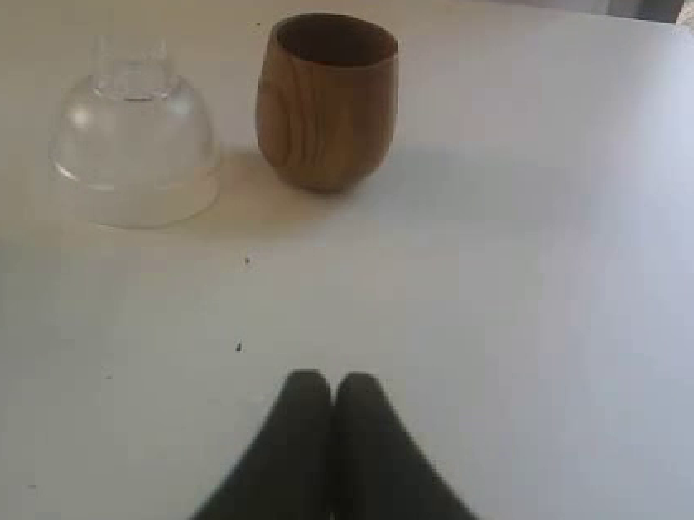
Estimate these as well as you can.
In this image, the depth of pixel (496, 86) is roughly 57.2 centimeters.
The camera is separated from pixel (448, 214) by 44.0 centimeters.
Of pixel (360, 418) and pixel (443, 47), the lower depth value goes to pixel (360, 418).
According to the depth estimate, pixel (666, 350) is 37.4 centimeters from the camera.
